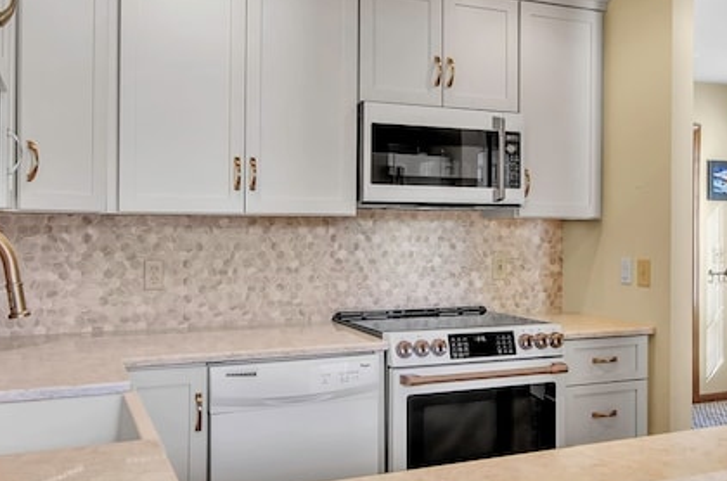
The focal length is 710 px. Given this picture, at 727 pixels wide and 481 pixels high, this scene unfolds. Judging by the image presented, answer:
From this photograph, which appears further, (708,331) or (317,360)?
(708,331)

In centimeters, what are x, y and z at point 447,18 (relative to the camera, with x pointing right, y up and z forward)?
(36, 95, 300)

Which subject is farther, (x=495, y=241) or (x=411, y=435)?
(x=495, y=241)

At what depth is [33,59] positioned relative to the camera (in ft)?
7.33

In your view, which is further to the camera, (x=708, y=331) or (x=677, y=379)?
(x=708, y=331)

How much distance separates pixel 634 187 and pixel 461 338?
113 centimetres

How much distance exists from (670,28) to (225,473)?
2490 millimetres

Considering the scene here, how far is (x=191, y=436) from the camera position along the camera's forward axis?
7.73ft

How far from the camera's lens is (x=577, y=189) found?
3.27 m

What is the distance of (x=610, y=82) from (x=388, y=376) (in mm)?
1755

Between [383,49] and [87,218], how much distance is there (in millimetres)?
1351

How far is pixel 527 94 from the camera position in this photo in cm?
317

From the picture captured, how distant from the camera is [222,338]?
104 inches

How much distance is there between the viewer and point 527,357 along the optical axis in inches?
110

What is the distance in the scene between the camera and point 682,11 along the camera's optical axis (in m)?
2.96

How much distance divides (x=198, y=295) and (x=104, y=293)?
36 cm

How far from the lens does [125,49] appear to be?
251 cm

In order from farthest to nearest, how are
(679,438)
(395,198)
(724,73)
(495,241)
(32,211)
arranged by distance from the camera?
(724,73)
(495,241)
(395,198)
(32,211)
(679,438)

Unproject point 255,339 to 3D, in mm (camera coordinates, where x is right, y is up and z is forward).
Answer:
(-396, -364, 2617)

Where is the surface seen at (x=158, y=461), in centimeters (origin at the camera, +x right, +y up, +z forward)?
(-36, -39, 127)

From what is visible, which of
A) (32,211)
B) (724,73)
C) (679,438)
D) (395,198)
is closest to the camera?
(679,438)

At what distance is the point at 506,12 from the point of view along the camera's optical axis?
10.2 ft

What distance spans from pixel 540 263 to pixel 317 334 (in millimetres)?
1370
